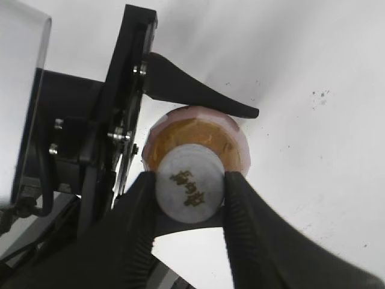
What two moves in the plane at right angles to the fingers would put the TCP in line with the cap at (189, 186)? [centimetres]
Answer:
left: 0.1 cm, up: 1.4 cm
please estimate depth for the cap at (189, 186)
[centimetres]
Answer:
~10.2 cm
